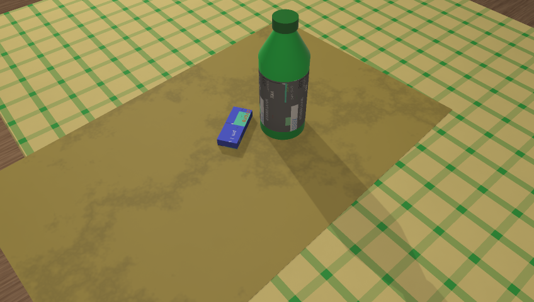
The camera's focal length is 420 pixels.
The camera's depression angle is 48 deg.
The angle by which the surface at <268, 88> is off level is 90 deg.
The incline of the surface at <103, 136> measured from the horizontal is 0 deg.
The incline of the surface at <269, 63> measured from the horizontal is 61 deg.
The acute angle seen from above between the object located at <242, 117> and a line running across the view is 74 deg.
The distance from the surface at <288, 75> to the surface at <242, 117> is 119 millimeters.
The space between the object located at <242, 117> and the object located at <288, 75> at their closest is 14 millimeters.
